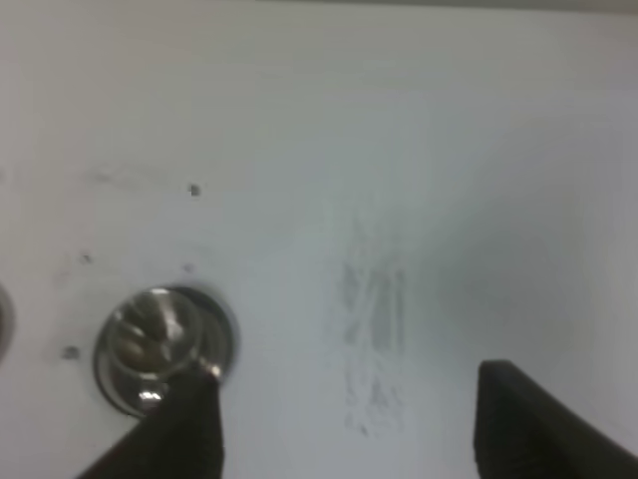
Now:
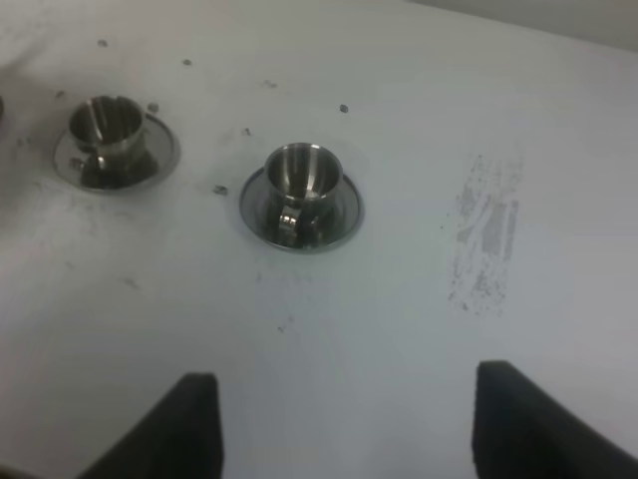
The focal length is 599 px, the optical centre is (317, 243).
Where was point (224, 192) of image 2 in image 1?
[75, 354]
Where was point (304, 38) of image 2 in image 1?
[127, 94]
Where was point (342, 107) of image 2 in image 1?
[192, 188]
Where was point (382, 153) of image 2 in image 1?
[246, 243]
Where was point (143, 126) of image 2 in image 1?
out of view
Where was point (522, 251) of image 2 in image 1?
[414, 338]
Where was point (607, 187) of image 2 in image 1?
[492, 221]
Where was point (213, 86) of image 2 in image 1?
[32, 200]
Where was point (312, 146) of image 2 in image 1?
[158, 292]
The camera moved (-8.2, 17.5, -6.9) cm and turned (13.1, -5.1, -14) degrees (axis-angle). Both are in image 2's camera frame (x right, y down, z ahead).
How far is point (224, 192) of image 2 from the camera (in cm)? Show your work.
Same point in image 1: (75, 354)
Lens distortion: small
With the camera's turn undone = (75, 354) rotated by (-13.1, 5.1, 14) degrees = (86, 437)
Disparity in y = 437 - 192 = 245 px
Pixels from centre = 437 - 243 = 194 px
Depth = (focal length × move down - pixels from centre × move ahead) / disparity = (599 × 17.5 - 194 × (-6.9)) / 245 = (10482.5 - (-1338.6)) / 245 = 11821.1 / 245 = 48.2 cm
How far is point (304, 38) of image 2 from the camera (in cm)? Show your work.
Same point in image 1: (127, 94)
Lens distortion: small
With the camera's turn undone = (127, 94) rotated by (-13.1, 5.1, 14) degrees = (212, 202)
Disparity in y = 202 - 38 = 164 px
Pixels from centre = 202 - 243 = -41 px
Depth = (focal length × move down - pixels from centre × move ahead) / disparity = (599 × 17.5 - (-41) × (-6.9)) / 164 = (10482.5 - 282.9) / 164 = 10199.6 / 164 = 62.2 cm
